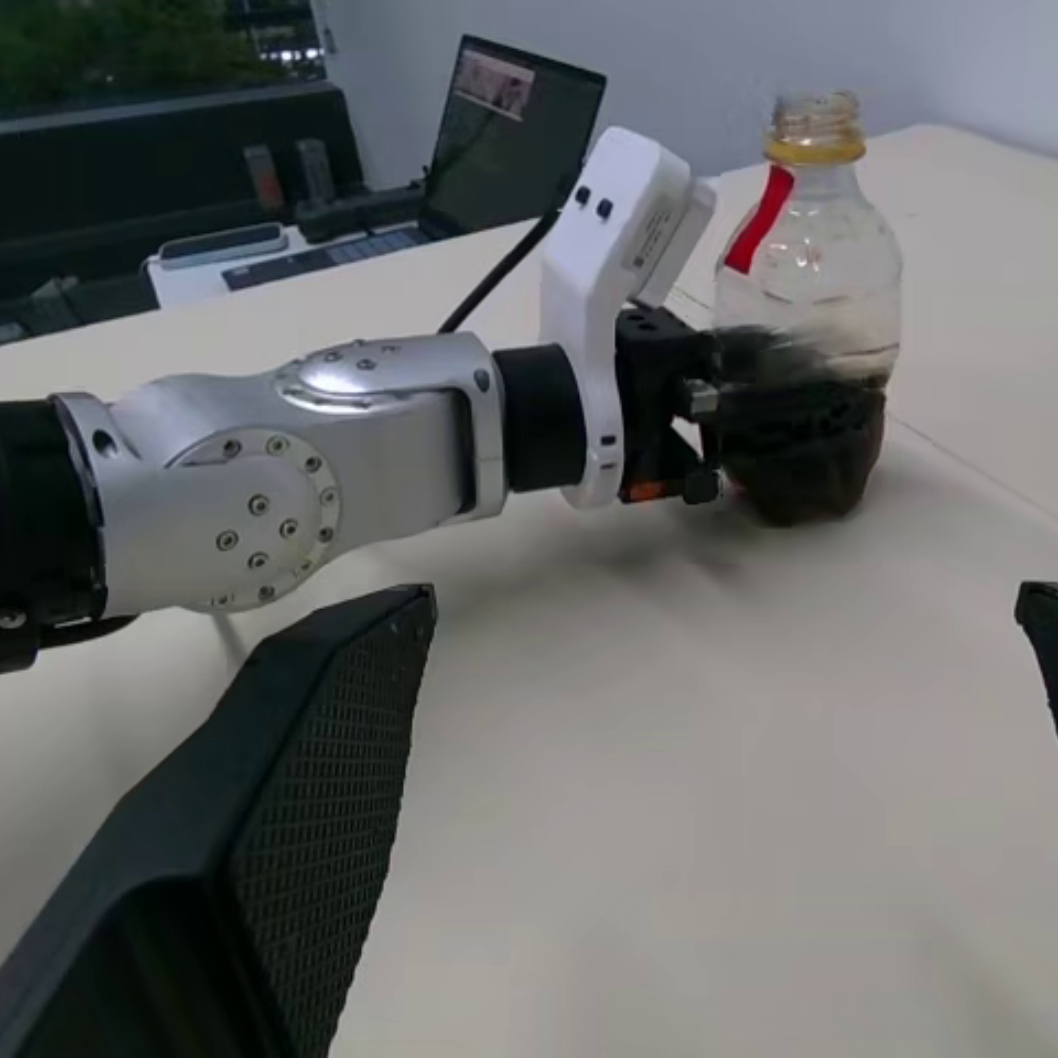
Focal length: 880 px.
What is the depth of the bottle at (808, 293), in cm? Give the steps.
Real size ≈ 15.5 cm
Endpoints: (800, 522), (815, 97)
Apparent size = √((815 − 800)² + (522 − 97)²) = 425 px
Distance = focal length × real size ÷ apparent size = 880 × 15.5 ÷ 425 = 32.1 cm
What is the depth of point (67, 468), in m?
0.22
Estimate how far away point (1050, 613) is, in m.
0.10
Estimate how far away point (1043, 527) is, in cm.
35.0
